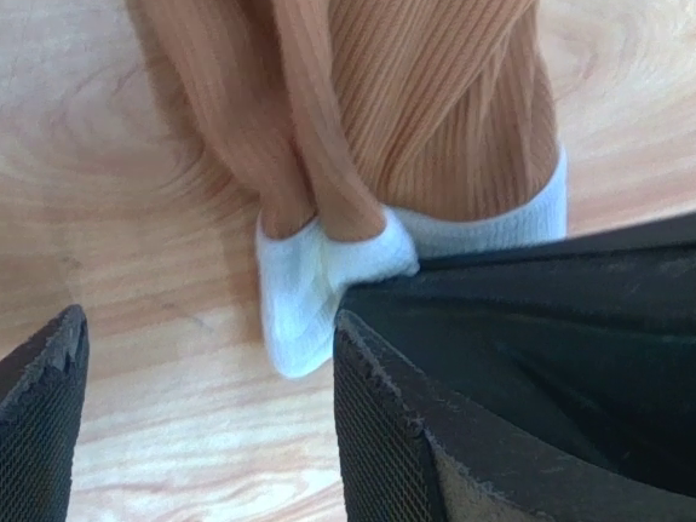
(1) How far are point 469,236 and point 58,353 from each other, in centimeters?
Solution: 8.6 centimeters.
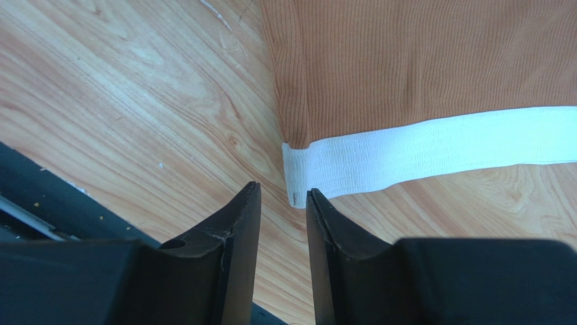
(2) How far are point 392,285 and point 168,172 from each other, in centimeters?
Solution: 14.7 centimeters.
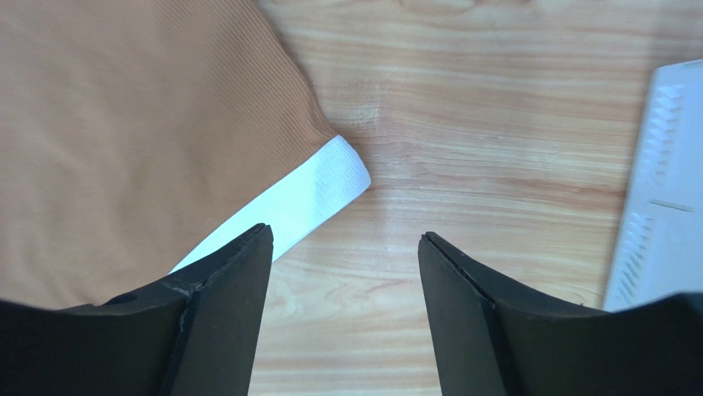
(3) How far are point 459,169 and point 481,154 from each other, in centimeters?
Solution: 1.7 centimeters.
